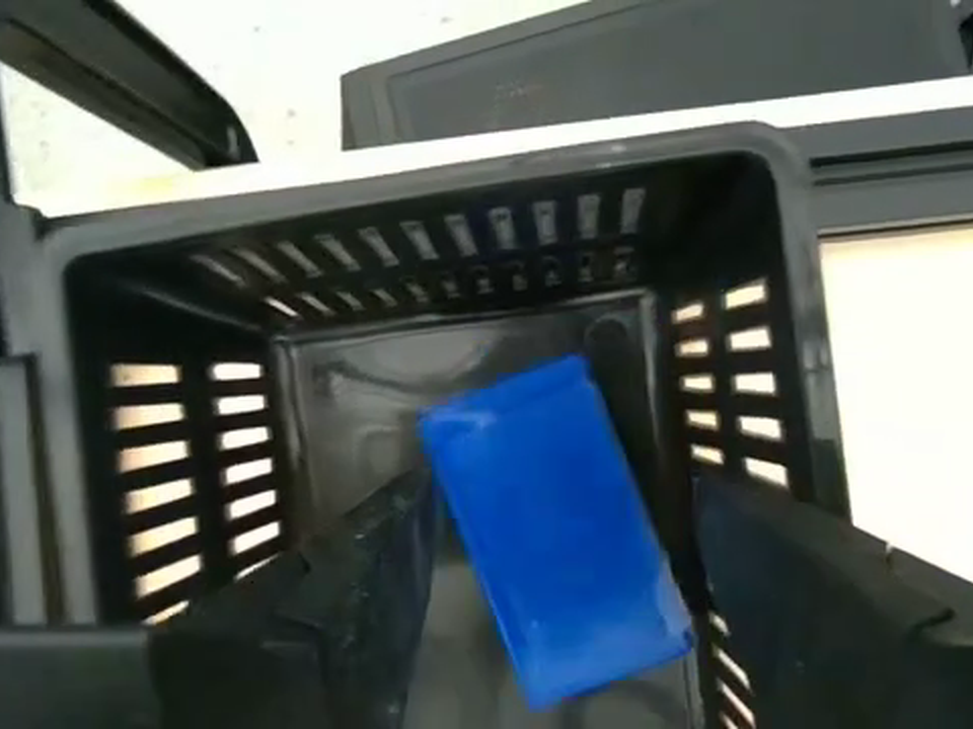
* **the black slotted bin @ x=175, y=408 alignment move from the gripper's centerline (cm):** 7 to the left, 1 up
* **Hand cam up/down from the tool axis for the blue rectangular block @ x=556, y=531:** down
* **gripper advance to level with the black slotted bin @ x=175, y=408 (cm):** 1
